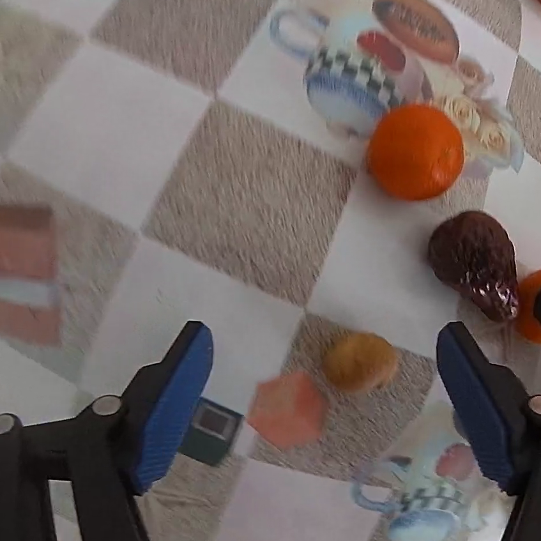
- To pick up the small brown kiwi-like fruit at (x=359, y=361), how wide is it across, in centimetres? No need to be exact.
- 2 cm
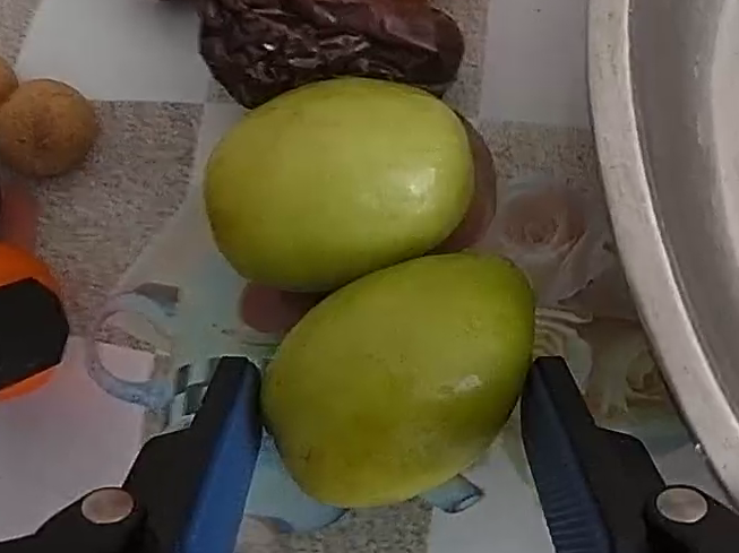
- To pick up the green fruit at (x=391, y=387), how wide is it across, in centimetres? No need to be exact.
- 5 cm
